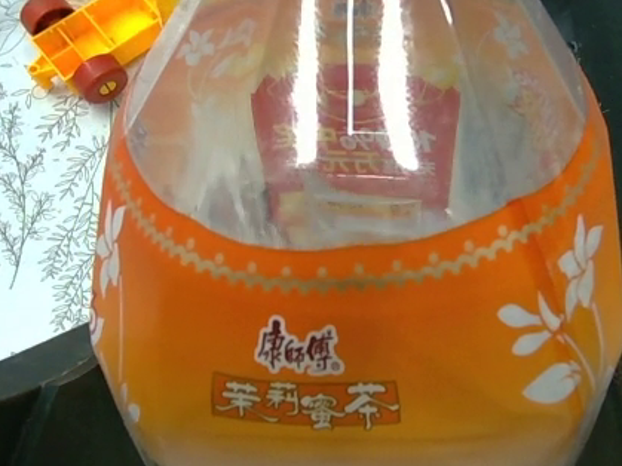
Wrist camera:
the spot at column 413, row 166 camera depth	6.4 centimetres
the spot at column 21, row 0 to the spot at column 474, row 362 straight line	37.9 centimetres
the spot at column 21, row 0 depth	35.3 centimetres
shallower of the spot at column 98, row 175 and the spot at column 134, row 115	The spot at column 134, row 115
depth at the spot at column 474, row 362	6.2 centimetres
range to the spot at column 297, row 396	6.5 centimetres
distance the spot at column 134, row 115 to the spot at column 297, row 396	4.1 centimetres
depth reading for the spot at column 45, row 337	31.1 centimetres
